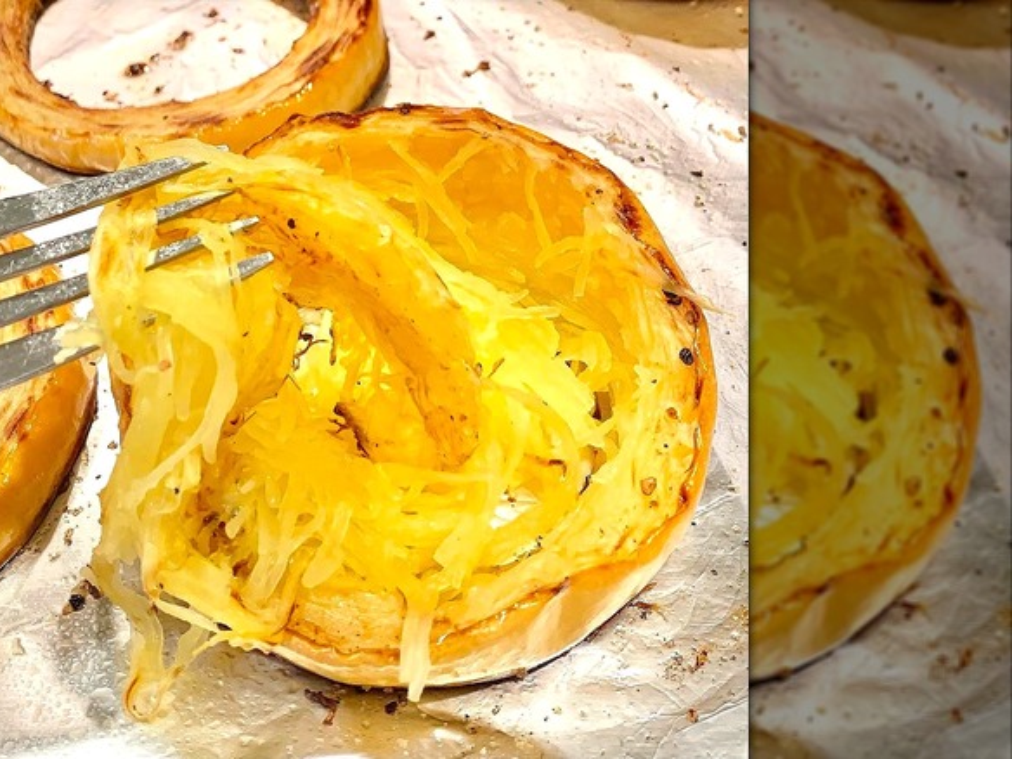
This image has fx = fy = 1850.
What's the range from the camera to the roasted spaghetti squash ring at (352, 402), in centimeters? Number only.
32.4
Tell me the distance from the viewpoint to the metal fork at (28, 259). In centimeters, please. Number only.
27.8
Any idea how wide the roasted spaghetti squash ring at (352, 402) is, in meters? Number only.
0.103
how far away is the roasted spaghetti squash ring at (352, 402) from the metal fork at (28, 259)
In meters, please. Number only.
0.071
